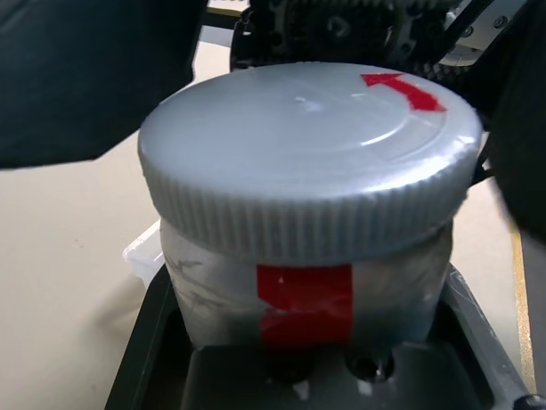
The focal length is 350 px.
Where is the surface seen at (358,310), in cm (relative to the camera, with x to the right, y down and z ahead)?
(1.5, 1.9, 6.3)

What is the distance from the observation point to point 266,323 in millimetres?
64

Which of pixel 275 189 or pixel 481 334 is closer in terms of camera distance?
pixel 275 189

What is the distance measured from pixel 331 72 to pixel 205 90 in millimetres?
29

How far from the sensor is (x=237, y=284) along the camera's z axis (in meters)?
0.062

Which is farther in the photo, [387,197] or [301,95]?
[301,95]

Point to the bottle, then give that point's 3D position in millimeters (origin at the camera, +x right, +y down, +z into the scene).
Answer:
(311, 295), at (7, 16, 61)

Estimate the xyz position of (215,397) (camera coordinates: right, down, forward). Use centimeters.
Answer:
(-0.9, 3.1, 5.7)

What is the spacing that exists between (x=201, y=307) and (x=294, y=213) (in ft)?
0.102

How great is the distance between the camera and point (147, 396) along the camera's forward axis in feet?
0.223

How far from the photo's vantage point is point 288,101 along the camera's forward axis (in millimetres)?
70

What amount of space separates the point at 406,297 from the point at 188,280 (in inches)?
1.63

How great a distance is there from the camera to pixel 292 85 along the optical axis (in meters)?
0.076

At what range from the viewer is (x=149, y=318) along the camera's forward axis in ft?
0.269

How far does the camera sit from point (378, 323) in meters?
0.065

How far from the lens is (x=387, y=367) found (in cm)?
6.0
